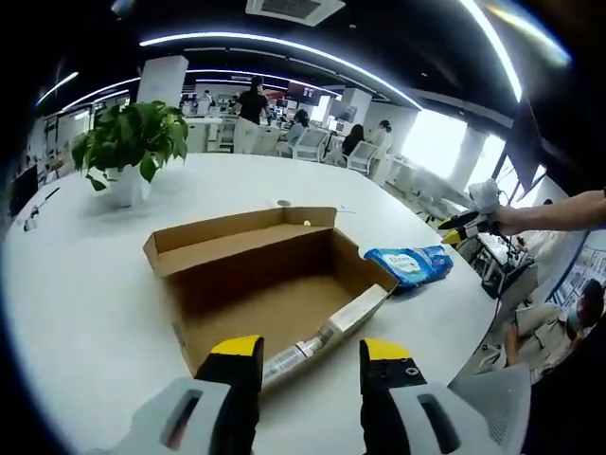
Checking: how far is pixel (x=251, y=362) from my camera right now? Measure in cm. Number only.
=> 6.9
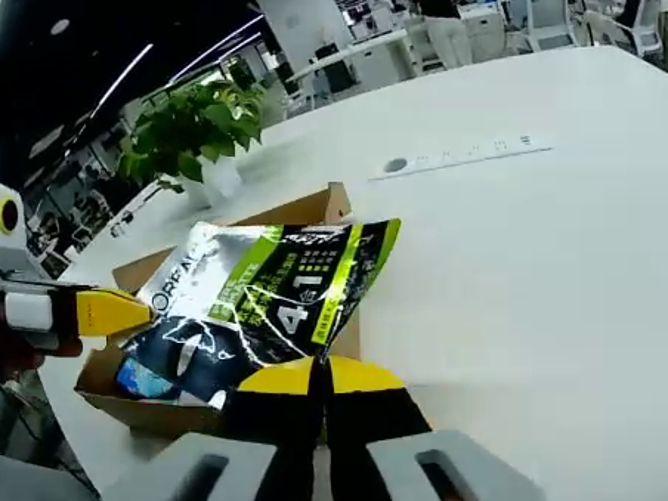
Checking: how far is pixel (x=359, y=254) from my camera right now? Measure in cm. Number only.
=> 15.5
